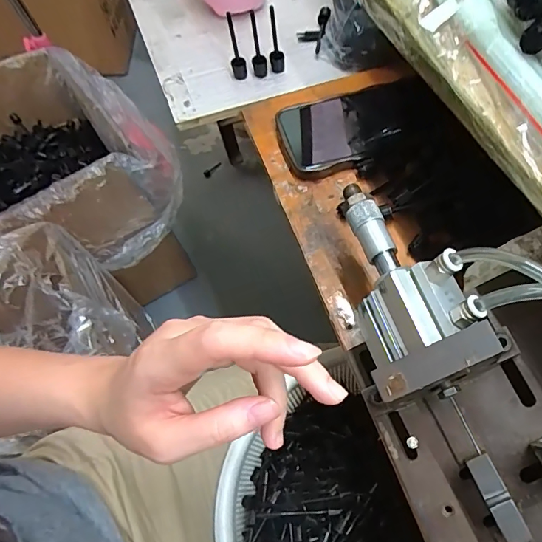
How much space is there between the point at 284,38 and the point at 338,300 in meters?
0.31

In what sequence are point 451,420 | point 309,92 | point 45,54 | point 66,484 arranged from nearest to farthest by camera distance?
point 451,420 → point 66,484 → point 309,92 → point 45,54

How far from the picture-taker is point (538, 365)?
0.847 feet

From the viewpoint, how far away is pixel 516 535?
0.683ft

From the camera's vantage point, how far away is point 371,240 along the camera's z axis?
294mm

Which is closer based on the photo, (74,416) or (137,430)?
(137,430)

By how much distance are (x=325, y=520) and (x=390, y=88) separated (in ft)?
1.69

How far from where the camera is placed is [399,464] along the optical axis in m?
0.27

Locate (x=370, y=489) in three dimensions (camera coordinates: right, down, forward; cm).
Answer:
(11.1, 24.0, 43.9)

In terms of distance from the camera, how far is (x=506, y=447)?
0.25 metres

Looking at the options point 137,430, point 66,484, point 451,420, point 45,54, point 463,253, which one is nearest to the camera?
point 137,430

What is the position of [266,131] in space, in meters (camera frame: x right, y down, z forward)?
(0.002, -0.132, 0.443)

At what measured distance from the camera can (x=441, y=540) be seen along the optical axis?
0.25 metres

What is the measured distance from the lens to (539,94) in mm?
229

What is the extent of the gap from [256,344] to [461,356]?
115 mm

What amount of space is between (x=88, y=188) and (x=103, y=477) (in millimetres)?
518

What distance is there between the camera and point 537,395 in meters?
0.25

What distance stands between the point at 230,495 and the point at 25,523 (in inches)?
7.92

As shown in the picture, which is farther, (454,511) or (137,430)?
(454,511)

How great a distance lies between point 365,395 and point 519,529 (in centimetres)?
11.7

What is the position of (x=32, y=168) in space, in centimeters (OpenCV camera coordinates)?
(-43.0, -18.2, 92.1)

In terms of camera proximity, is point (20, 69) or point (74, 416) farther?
point (20, 69)

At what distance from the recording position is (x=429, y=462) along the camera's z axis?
265 mm
